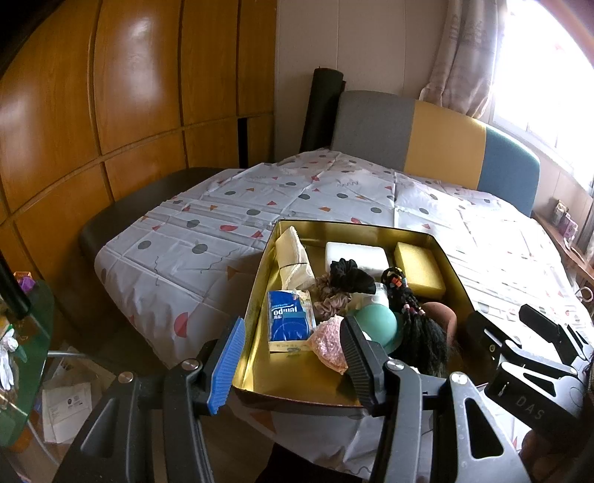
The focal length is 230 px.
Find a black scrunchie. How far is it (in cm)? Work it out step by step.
Pixel: (349, 279)
Edges: (330, 274), (372, 277)
Size in pixels = √((372 − 330)² + (277 − 274)²) = 42 px
Real size ≈ 5.4 cm
Depth = focal length × real size / size in pixels = 230 × 5.4 / 42 = 29.6 cm
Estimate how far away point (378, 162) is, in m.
0.970
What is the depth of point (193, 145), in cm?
88.3
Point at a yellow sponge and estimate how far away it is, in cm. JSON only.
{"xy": [417, 262], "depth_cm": 31.8}
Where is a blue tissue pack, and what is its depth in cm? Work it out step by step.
Pixel: (291, 322)
Edges: (268, 321), (314, 320)
Size in pixels = √((314 − 268)² + (321 − 320)²) = 46 px
Real size ≈ 5.2 cm
Depth = focal length × real size / size in pixels = 230 × 5.2 / 46 = 26.0 cm
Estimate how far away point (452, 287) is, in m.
0.272
